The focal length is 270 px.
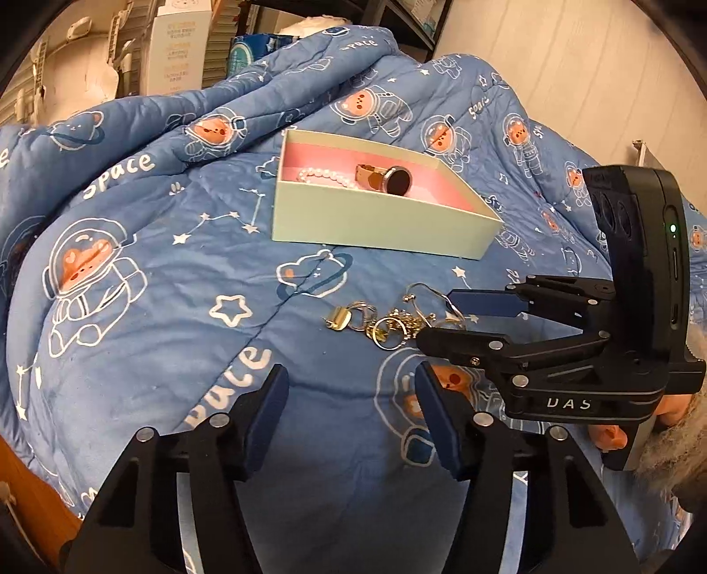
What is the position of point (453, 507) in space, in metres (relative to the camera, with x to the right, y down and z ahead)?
(0.047, 0.098, 0.091)

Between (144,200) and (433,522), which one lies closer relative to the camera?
(433,522)

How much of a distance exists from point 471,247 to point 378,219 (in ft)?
0.325

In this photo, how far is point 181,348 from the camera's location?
0.111m

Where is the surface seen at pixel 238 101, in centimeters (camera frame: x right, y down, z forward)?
(-13.4, -22.9, 23.5)

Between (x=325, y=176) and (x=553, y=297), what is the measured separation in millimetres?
255

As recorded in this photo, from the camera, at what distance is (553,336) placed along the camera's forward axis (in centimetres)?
20.2

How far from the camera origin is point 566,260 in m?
0.323

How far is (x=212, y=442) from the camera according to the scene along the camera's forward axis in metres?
0.062

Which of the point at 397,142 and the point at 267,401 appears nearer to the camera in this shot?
the point at 267,401

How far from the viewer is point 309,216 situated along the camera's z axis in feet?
0.596

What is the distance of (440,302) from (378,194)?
0.296 feet

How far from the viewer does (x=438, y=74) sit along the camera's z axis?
29.6 centimetres

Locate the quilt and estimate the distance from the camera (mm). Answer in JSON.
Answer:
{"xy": [155, 274], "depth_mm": 130}

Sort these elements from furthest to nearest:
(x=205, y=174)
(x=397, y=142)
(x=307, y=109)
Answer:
(x=397, y=142), (x=307, y=109), (x=205, y=174)

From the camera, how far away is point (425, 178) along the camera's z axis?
1.071 ft

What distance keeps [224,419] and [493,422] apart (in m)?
0.084

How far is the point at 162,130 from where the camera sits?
0.615ft
